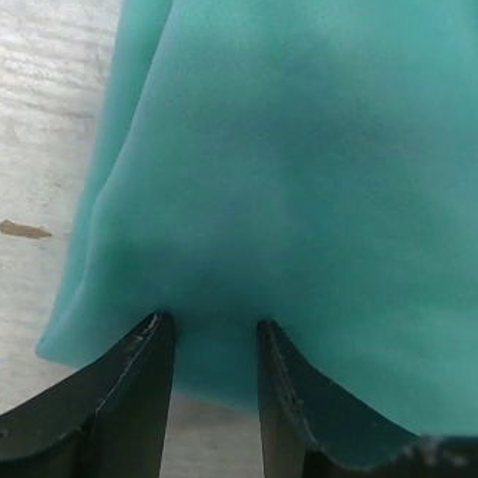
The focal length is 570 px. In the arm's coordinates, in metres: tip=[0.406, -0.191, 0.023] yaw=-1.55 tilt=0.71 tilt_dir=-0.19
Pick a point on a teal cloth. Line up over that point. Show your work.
Teal cloth: pixel (397, 135)
Where the gripper would land: (211, 329)
Error right in the picture ≈ 0.044 m
Error up in the picture ≈ 0.050 m
Picture right, in the arm's axes = (cos(yaw), sin(yaw)) = (cos(-1.55), sin(-1.55)) = (0.021, -1.000)
Picture up, in the arm's axes = (-sin(yaw), cos(yaw)) = (1.000, 0.021)
Move = error right · picture right + error up · picture up = 0.044 · (0.021, -1.000) + 0.050 · (1.000, 0.021) = (0.051, -0.043) m
Goal = tip + move = (0.406, -0.191) + (0.051, -0.043) = (0.457, -0.234) m
Distance to move = √(0.051² + (-0.043)²) = 0.067 m
Lined up to begin with (within 0.02 m)? 0.067 ≥ 0.02, so no
